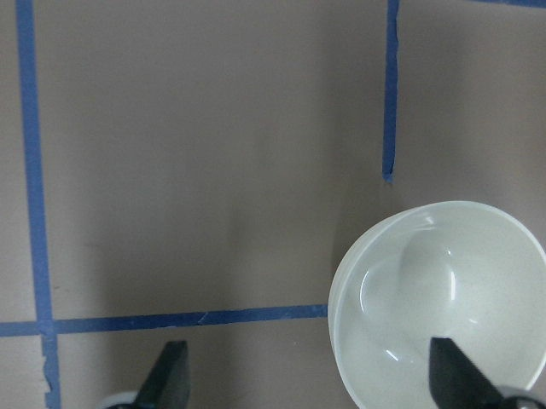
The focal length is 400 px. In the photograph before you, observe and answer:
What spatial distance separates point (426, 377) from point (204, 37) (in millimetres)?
317

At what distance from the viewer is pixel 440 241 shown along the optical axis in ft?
1.060

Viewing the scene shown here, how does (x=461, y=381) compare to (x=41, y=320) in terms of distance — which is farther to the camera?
(x=41, y=320)

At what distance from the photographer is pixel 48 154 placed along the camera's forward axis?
0.270m

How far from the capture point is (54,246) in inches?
10.96

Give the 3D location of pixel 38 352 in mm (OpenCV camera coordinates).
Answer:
(-174, 107, 285)

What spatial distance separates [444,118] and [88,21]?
26.7 centimetres

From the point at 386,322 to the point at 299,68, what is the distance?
0.213 metres

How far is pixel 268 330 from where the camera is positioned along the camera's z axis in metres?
0.313

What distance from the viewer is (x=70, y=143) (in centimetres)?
27.1

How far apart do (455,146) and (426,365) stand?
18.4cm

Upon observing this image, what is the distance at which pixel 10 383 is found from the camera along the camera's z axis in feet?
0.934

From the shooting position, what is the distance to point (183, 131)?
282 mm

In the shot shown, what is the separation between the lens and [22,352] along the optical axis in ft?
0.929

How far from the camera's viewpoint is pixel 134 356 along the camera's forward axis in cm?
29.8

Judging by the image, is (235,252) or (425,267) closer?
(235,252)

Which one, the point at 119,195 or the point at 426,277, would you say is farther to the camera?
the point at 426,277

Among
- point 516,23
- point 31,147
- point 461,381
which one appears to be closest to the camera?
point 461,381

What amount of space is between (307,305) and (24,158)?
0.229 metres

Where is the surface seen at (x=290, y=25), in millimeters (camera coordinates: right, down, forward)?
(7, -128, 285)

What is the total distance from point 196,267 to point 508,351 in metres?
0.246

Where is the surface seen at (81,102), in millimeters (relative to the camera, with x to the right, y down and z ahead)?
(-134, -68, 269)

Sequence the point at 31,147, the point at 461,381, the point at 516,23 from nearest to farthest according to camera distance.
1. the point at 461,381
2. the point at 31,147
3. the point at 516,23
